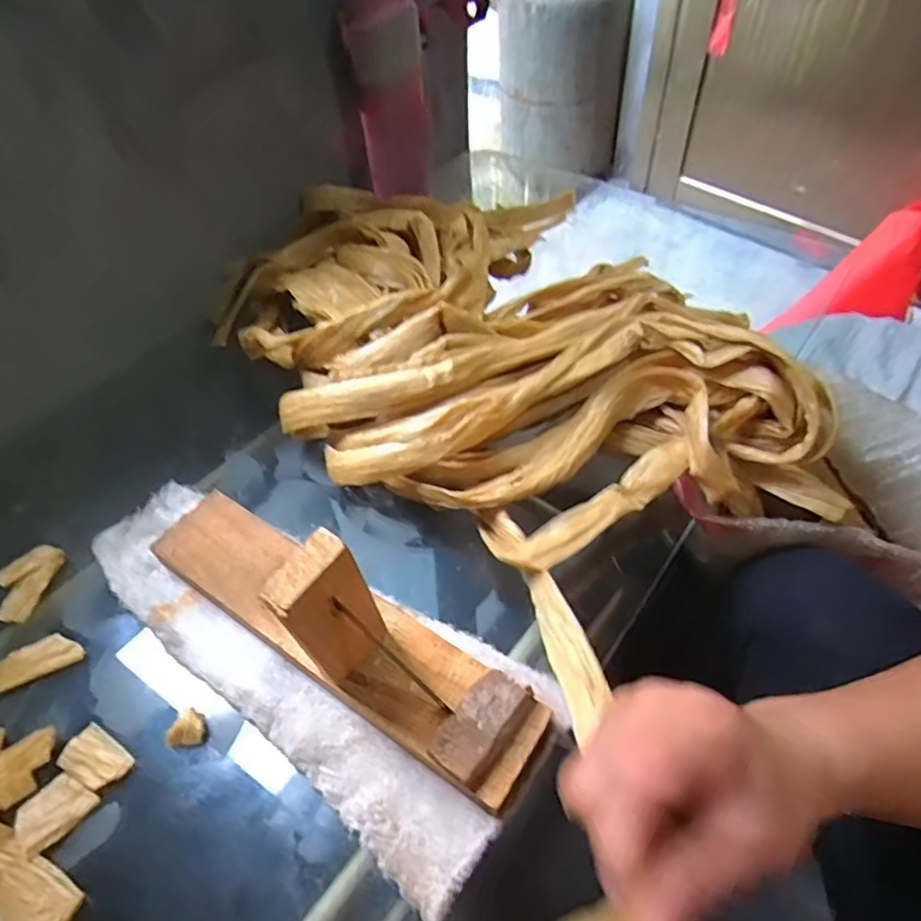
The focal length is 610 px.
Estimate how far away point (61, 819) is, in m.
0.323
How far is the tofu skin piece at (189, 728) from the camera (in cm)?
35.0
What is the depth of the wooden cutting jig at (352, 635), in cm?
34.1
